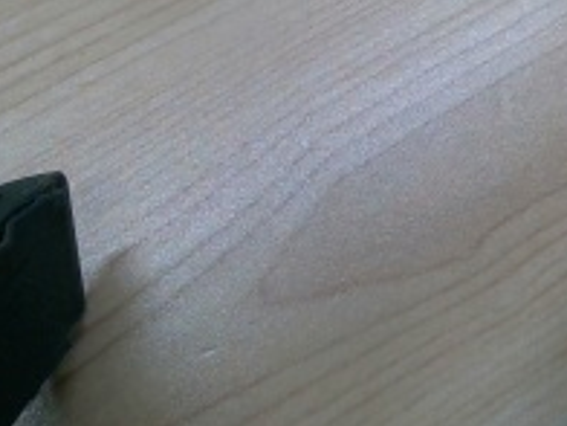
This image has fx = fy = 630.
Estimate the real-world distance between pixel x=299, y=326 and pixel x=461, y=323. 2.5 cm
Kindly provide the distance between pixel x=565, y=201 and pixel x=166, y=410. 7.1 cm
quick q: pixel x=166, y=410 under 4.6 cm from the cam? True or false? false
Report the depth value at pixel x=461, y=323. 9.6 cm
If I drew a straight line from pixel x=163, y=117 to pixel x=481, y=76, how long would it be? 5.8 cm
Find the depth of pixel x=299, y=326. 9.7 cm
